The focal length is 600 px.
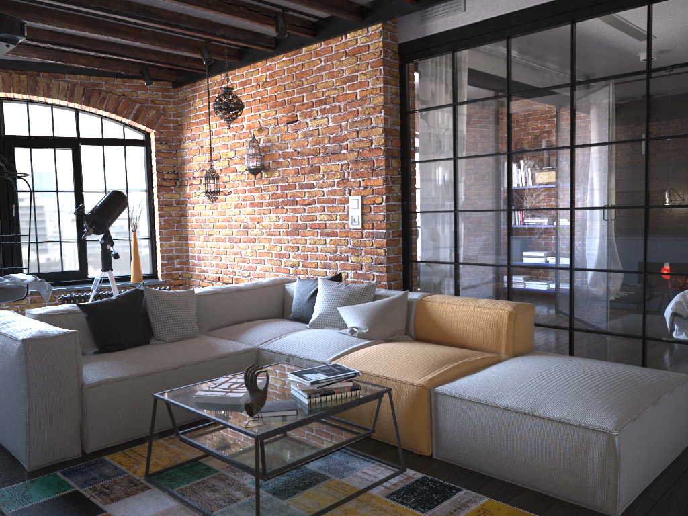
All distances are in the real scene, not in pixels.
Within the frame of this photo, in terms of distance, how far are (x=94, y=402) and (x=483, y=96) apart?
9.99 ft

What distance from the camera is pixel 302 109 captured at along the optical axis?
501cm

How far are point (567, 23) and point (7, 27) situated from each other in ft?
10.5

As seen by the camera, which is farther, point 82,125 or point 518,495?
point 82,125

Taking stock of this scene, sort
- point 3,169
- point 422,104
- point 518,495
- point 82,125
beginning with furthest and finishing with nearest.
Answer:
1. point 82,125
2. point 3,169
3. point 422,104
4. point 518,495

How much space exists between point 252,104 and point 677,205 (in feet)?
12.0

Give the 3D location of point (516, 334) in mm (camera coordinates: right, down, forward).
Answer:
(993, 421, 3434)

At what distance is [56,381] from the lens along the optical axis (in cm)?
290

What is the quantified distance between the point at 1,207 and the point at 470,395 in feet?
17.2

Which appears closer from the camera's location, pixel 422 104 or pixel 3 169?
pixel 422 104

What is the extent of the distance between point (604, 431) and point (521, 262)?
1.76 meters

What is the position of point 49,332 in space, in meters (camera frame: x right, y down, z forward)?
(-1.45, 0.35, 2.94)

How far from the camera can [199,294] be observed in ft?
14.2

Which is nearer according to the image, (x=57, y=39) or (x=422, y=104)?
(x=422, y=104)

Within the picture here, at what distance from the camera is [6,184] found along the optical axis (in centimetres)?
595

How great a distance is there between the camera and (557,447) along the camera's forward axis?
7.94ft

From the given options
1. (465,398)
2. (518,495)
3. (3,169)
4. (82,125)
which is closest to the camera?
(518,495)

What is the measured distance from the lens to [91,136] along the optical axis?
4053cm

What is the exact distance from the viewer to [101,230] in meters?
5.31

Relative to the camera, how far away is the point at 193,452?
3.02 meters

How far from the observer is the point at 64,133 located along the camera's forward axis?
39882 millimetres

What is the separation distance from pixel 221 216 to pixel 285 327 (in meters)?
2.20

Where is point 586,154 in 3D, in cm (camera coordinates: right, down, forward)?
(145, -65, 358)
